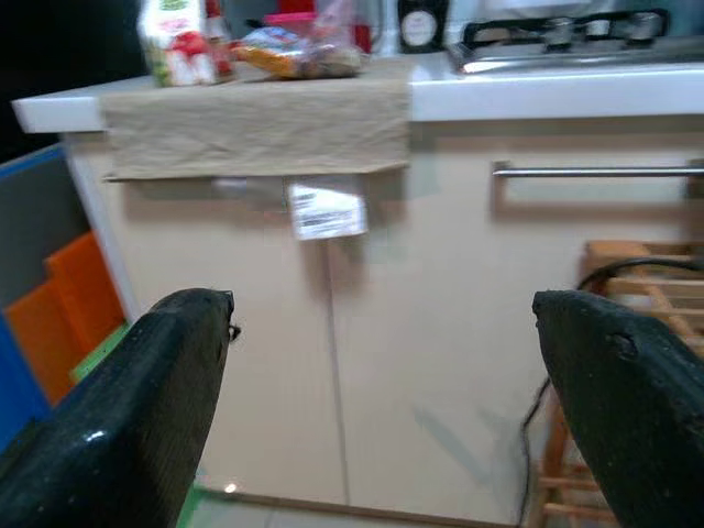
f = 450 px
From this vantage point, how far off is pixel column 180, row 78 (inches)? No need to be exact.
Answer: Roughly 19 in.
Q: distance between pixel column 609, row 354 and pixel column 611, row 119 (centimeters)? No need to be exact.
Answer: Roughly 41 cm.
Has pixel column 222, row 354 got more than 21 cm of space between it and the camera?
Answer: No.
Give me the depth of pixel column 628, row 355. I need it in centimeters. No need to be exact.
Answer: Roughly 7 cm.
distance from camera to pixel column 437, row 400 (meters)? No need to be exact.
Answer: Roughly 0.61 m.
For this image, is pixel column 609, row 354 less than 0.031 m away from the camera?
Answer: No.
